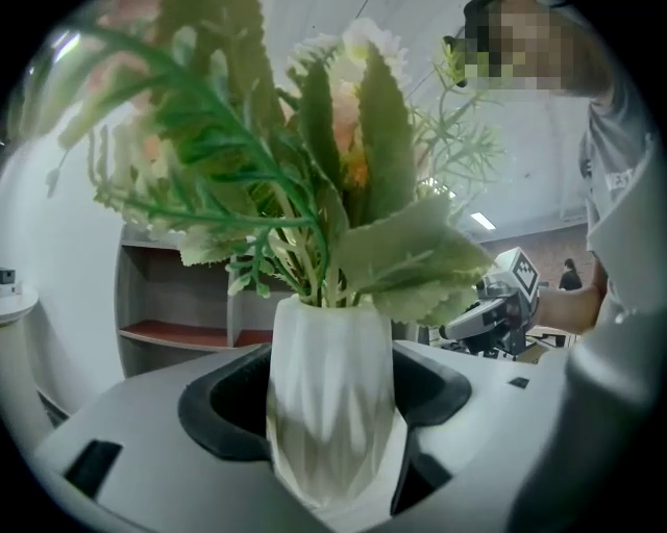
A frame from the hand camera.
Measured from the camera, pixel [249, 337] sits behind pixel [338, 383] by 28.0 cm.
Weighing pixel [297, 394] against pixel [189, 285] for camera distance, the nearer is pixel [297, 394].
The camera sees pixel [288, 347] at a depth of 7.9 cm.
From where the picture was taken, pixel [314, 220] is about 7.6 cm away.
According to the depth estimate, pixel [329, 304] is 9.0 cm from the camera.
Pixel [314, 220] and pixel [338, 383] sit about 8.5 cm from each other.
